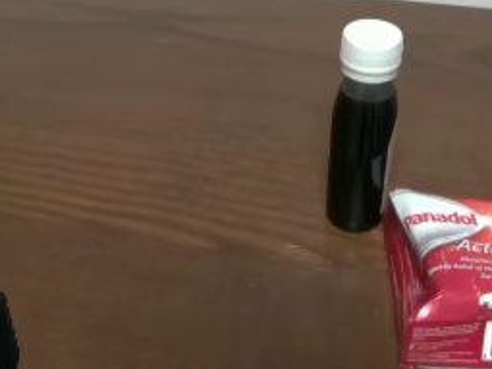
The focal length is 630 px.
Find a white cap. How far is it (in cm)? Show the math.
Location: (371, 53)
Edge pixels: (340, 51), (402, 51)
Span in the image = 402 − 340 = 62 px
True span ≈ 2.9 cm
Distance = focal length × true span / span in the image = 630 × 2.9 / 62 = 29.5 cm
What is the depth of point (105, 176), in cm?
38.3
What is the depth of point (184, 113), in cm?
44.3
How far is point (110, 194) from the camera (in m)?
0.369
